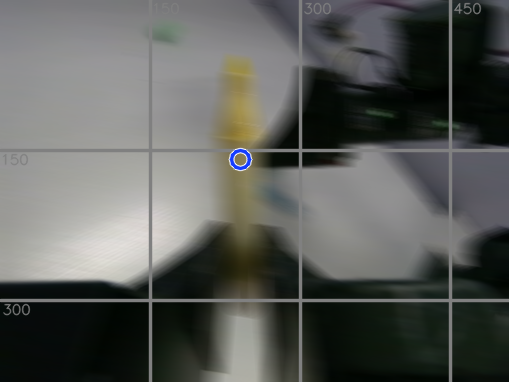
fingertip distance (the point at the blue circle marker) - 5 cm
